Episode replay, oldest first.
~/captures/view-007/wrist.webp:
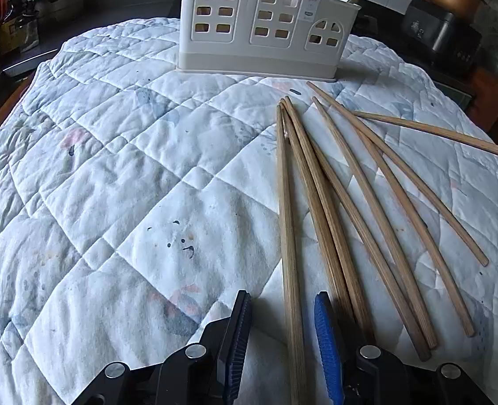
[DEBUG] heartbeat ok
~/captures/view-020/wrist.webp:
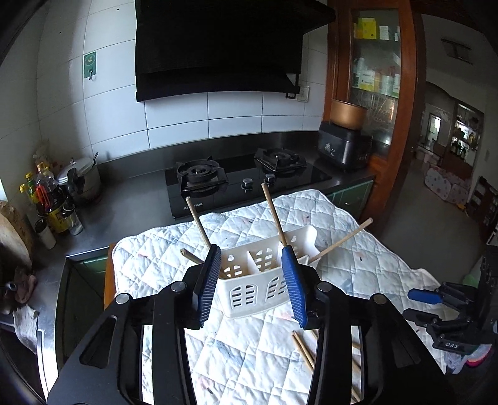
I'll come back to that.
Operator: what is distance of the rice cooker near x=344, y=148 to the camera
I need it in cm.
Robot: 92.1
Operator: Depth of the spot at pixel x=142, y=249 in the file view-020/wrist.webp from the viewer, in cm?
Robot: 45.9
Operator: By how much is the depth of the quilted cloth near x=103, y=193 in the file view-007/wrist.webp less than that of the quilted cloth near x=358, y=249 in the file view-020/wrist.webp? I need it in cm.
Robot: 32.5
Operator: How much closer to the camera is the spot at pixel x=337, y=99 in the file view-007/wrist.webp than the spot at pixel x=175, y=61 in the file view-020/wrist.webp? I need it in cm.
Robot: 36.3
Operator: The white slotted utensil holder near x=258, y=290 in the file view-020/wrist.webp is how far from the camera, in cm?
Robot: 28.7
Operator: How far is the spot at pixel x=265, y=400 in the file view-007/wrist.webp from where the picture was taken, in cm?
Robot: 9.3
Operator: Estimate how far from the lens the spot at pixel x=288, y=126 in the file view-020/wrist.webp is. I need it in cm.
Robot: 119.9
